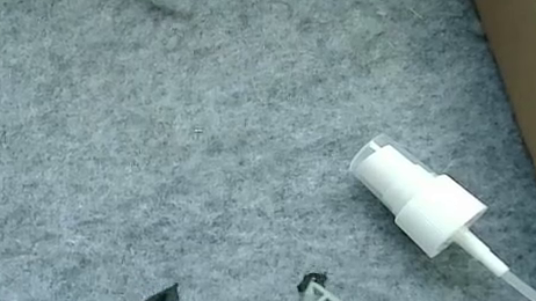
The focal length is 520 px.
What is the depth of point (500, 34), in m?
0.18
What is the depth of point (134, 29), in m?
0.23
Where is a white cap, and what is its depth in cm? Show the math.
Position in the image: (434, 210)
Edge pixels: (367, 145), (502, 274)
Size in pixels = √((502 − 367)² + (274 − 145)²) = 187 px
Actual size ≈ 5.8 cm
Distance from the camera = focal length × actual size ÷ size in pixels = 520 × 5.8 ÷ 187 = 16.1 cm
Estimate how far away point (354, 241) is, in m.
0.18
